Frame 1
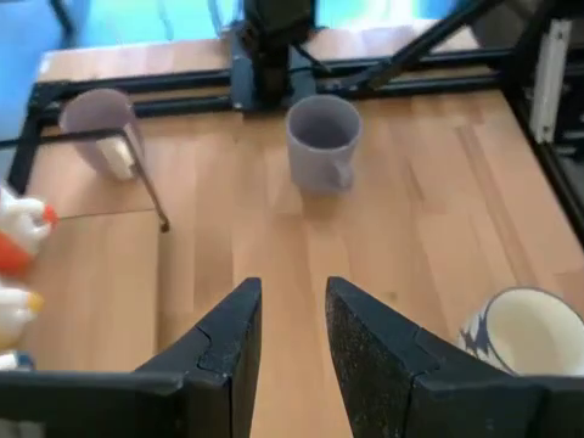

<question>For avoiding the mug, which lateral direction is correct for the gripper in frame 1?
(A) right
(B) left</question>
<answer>B</answer>
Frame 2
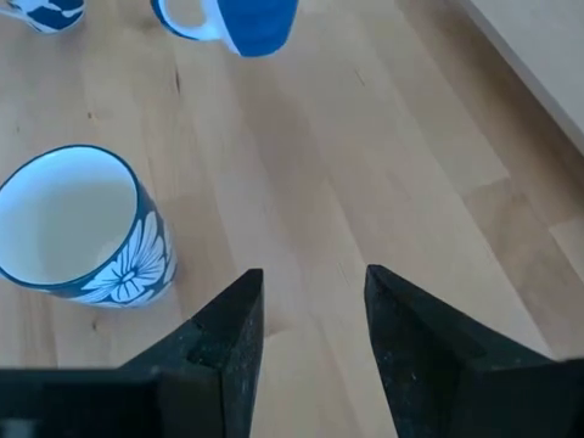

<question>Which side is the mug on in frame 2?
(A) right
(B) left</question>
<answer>B</answer>
